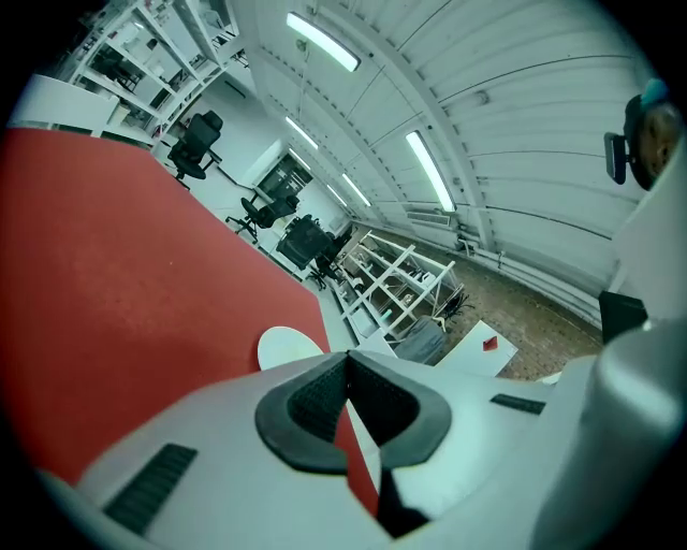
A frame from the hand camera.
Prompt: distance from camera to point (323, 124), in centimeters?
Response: around 321.3 centimeters

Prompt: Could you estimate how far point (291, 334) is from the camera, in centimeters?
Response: around 29.7 centimeters

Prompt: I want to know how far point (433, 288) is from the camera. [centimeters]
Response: around 235.4 centimeters

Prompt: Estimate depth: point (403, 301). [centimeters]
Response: around 251.3 centimeters

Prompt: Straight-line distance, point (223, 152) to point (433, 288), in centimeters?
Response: around 638.9 centimeters

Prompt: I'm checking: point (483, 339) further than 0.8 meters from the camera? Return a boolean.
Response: true

